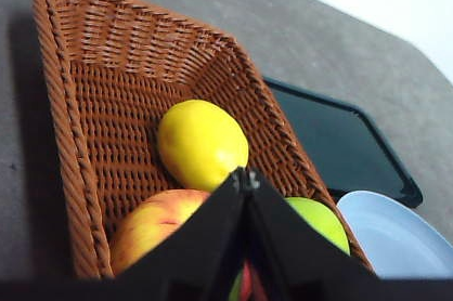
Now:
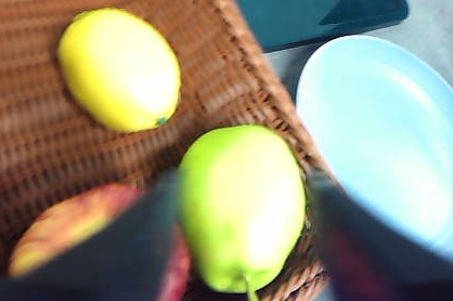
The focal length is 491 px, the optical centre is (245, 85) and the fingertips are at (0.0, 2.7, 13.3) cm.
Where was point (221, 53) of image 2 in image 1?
[278, 158]
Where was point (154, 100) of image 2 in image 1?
[232, 160]
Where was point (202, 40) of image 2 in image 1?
[262, 149]
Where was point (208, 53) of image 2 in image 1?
[267, 158]
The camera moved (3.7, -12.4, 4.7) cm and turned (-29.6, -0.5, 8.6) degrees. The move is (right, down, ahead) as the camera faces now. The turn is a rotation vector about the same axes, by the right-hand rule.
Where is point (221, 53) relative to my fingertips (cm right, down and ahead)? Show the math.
Same point in image 1: (278, 158)
Lens distortion: small
Without the rotation = (278, 158) rotated by (29.6, 0.5, -8.6) degrees = (276, -111)
Parallax in y = -111 - 53 = -164 px
Pixels from centre = -111 - 85 = -196 px
Depth = (focal length × move down - pixels from centre × move ahead) / parallax = (491 × (-12.4) - (-196) × 4.7) / (-164) = (-6088.4 - (-921.2)) / (-164) = -5167.2 / (-164) = 31.5 cm
Right of the camera = (x - centre x) × depth / focal length = (221 - 245) × 31.5 / 491 = -1.5 cm
Down from the camera = (y - centre y) × depth / focal length = (53 - 85) × 31.5 / 491 = -2.1 cm
From the fingertips = (right, down, depth) - fingertips = (-1.5, -2.1, 31.5) - (0.0, 2.7, 13.3) = (-1.5, -4.8, 18.2) cm
Would the fingertips close on that exact spot? no
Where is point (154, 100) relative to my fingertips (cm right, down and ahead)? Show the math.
Same point in image 1: (232, 160)
Lens distortion: small
Without the rotation = (232, 160) rotated by (29.6, 0.5, -8.6) degrees = (228, -101)
Parallax in y = -101 - 100 = -201 px
Pixels from centre = -101 - 85 = -186 px
Depth = (focal length × move down - pixels from centre × move ahead) / parallax = (491 × (-12.4) - (-186) × 4.7) / (-201) = (-6088.4 - (-874.2)) / (-201) = -5214.2 / (-201) = 25.9 cm
Right of the camera = (x - centre x) × depth / focal length = (154 - 245) × 25.9 / 491 = -4.8 cm
Down from the camera = (y - centre y) × depth / focal length = (100 - 85) × 25.9 / 491 = 0.8 cm
From the fingertips = (right, down, depth) - fingertips = (-4.8, 0.8, 25.9) - (0.0, 2.7, 13.3) = (-4.8, -1.9, 12.6) cm
Would the fingertips close on that exact spot? no
